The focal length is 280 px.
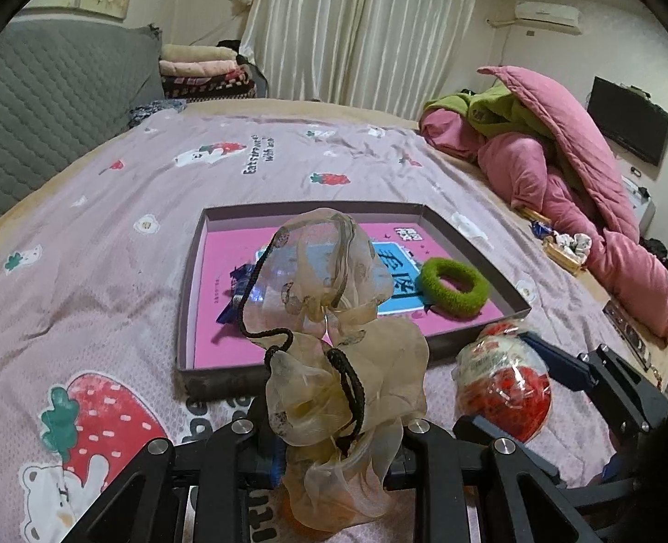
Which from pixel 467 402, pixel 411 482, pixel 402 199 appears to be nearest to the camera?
pixel 411 482

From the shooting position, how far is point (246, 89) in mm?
1555

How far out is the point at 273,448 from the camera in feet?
0.227

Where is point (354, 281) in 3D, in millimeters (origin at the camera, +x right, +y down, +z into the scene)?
(7, 3, 101)

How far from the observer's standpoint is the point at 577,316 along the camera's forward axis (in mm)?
289

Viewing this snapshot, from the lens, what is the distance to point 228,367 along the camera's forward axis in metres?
0.148

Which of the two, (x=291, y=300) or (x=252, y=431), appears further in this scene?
(x=291, y=300)

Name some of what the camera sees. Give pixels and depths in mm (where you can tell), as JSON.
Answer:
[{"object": "green garment", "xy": [495, 111], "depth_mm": 714}, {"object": "black cord", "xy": [352, 388]}, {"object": "sheer beige hair scrunchie", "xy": [334, 333], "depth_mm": 93}, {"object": "bed", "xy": [108, 204], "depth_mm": 326}, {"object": "tray", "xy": [228, 374], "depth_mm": 150}]

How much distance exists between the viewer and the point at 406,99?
2507 millimetres

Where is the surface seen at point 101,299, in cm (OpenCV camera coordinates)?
(-22.8, 2.0, 20.9)

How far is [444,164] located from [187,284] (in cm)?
66.9

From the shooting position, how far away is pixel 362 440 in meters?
0.070

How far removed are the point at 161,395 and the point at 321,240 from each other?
0.150 meters

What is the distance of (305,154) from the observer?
0.578 meters

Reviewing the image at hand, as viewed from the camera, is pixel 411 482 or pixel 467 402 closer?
pixel 411 482

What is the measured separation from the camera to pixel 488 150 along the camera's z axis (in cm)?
70.5

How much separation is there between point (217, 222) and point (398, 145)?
0.620m

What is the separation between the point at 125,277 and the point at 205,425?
0.187m
